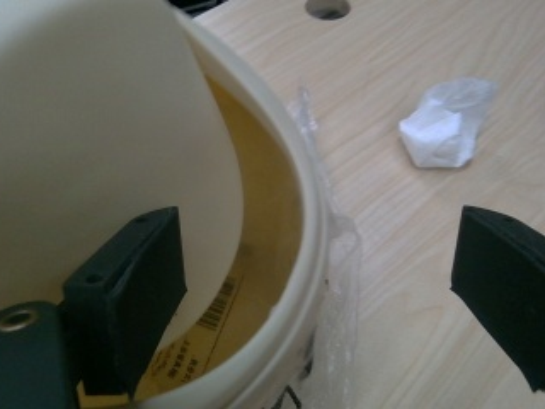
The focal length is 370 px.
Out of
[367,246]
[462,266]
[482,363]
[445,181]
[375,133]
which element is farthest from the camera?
[375,133]

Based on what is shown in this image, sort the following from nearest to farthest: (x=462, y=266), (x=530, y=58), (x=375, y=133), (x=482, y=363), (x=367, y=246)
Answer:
(x=462, y=266) < (x=482, y=363) < (x=367, y=246) < (x=375, y=133) < (x=530, y=58)

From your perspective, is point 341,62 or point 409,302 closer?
point 409,302

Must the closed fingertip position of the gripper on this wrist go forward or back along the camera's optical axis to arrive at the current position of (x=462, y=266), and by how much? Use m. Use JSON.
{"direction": "back", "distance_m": 0.022}

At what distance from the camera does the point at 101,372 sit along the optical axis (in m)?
0.065

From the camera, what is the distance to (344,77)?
341 mm

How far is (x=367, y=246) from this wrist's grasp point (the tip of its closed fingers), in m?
0.152

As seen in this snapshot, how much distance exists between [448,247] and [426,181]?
5.6 cm

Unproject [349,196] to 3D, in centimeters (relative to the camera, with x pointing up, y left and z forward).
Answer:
(0.6, -5.8, 27.6)

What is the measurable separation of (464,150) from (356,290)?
138mm

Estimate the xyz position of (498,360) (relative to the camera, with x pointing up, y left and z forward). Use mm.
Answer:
(-92, -133, 213)

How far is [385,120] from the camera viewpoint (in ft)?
1.024

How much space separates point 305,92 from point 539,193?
203 millimetres

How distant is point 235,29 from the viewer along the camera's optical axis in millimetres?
386

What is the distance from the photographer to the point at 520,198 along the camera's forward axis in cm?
26.7

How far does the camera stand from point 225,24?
391 mm

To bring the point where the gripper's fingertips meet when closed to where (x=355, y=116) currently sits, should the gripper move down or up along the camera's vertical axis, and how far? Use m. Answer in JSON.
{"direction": "up", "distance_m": 0.083}

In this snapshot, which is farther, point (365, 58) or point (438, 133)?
point (365, 58)

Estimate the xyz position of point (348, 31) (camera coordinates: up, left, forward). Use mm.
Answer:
(178, -78, 376)

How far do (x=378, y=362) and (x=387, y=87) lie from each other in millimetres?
234

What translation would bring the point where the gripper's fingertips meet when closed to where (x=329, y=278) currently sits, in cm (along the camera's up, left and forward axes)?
(-4.1, -2.6, 13.0)

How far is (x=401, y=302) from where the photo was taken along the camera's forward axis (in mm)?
233

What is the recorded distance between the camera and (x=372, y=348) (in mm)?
220

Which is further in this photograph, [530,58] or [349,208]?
[530,58]

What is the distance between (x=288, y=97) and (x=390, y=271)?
0.581 ft

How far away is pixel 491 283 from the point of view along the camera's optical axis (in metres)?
0.081

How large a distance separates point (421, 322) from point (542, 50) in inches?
11.96
